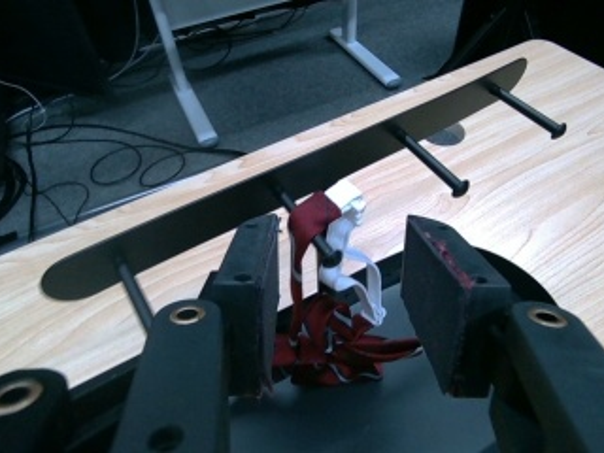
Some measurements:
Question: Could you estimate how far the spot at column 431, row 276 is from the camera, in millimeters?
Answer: 88 mm

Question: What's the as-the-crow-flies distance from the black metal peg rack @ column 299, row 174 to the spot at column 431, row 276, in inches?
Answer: 3.6 in

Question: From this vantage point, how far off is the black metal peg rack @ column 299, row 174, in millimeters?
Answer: 169 mm

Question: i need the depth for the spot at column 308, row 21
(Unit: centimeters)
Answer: 196.1 cm

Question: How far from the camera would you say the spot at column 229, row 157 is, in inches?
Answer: 55.5 in

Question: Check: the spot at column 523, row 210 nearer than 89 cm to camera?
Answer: yes

